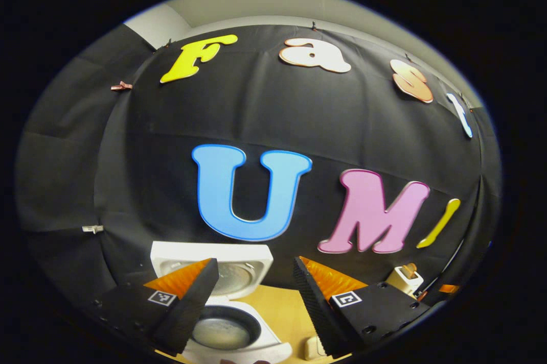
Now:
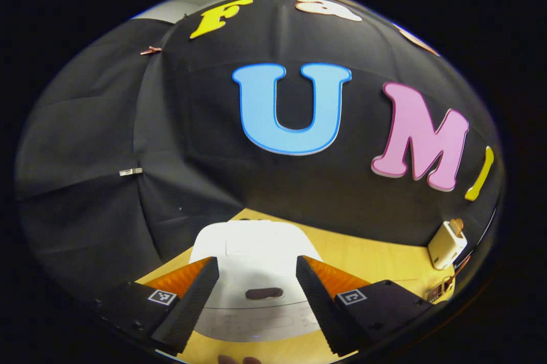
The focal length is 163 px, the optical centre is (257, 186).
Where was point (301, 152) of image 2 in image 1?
[253, 239]
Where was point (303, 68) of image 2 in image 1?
[263, 156]
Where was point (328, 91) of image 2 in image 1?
[284, 185]
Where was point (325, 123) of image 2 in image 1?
[277, 218]
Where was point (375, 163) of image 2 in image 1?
[322, 246]
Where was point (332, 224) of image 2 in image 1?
[283, 287]
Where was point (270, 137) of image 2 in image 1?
[225, 223]
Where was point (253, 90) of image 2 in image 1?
[211, 176]
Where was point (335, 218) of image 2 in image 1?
[286, 283]
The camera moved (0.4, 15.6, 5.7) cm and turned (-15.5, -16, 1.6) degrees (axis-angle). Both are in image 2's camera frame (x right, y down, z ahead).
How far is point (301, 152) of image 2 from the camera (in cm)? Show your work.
In image 1: (253, 239)
Lens distortion: too large to triangulate
Estimated depth ≈ 44.7 cm
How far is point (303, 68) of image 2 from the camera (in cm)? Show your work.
In image 1: (263, 156)
Lens distortion: too large to triangulate
Estimated depth ≈ 31.3 cm
